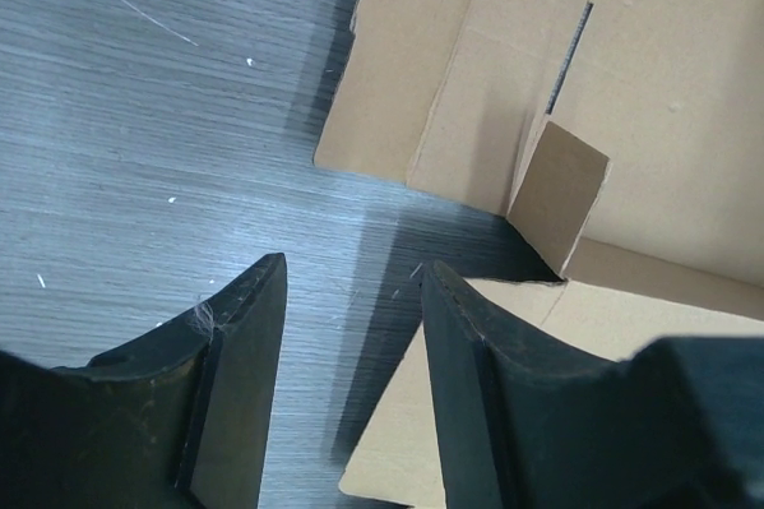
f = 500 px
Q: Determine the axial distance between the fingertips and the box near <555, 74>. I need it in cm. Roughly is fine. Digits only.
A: 14
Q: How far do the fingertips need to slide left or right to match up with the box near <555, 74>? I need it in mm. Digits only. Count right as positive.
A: +107
